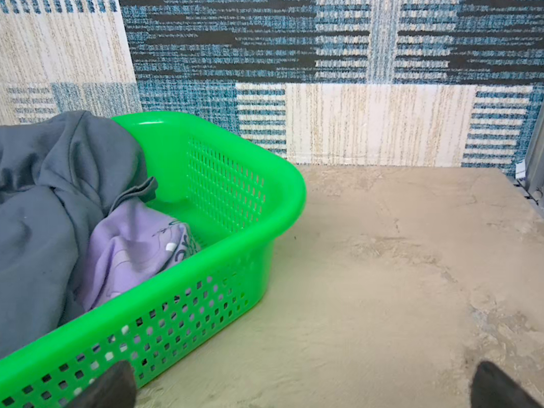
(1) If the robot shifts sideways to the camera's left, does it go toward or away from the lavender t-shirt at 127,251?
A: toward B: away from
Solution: A
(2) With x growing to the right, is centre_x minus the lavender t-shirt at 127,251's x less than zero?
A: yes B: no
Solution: B
